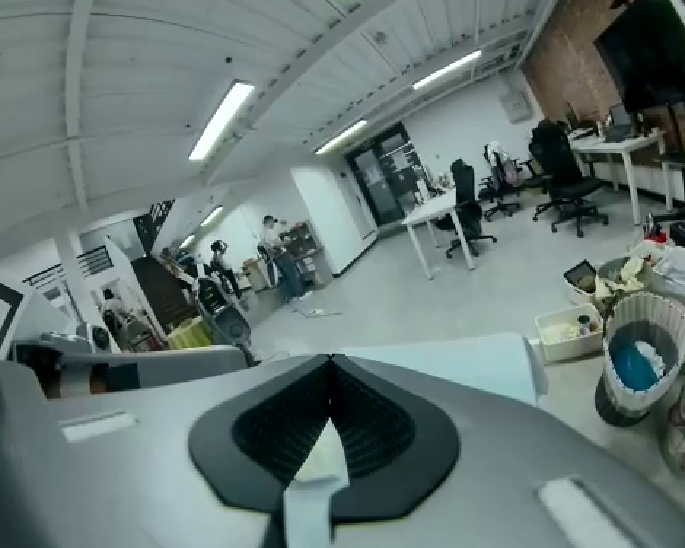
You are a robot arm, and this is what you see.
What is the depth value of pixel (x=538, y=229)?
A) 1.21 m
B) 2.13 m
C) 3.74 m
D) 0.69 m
B) 2.13 m
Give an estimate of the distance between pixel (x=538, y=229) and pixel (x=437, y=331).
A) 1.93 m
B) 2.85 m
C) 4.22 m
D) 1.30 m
A) 1.93 m
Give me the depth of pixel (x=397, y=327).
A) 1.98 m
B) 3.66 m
A) 1.98 m
